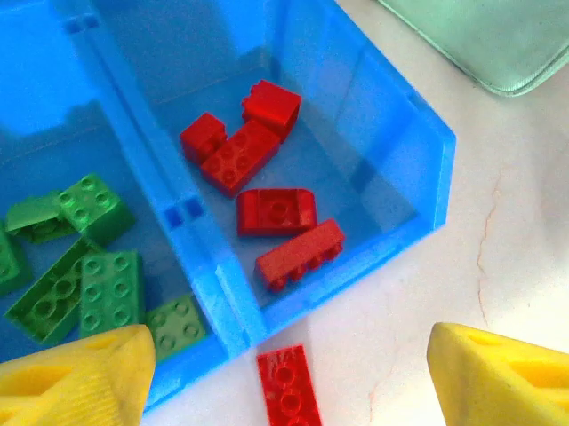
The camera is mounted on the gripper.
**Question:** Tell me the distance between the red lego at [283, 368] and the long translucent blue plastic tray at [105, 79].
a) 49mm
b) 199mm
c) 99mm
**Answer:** b) 199mm

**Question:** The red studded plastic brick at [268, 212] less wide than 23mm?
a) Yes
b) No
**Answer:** b) No

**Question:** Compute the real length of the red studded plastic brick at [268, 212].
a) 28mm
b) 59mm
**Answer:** b) 59mm

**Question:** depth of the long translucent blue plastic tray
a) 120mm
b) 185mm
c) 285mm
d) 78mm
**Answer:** b) 185mm

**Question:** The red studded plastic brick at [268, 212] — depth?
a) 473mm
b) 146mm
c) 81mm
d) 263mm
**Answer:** d) 263mm

